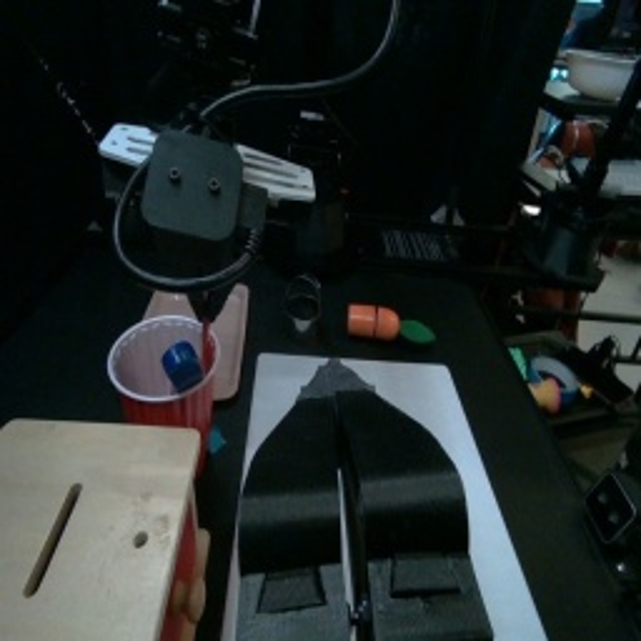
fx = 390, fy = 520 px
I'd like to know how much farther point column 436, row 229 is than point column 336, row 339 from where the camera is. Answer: 0.265 m.
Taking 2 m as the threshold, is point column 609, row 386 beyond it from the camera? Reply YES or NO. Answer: NO.
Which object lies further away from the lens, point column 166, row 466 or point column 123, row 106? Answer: Point column 123, row 106.
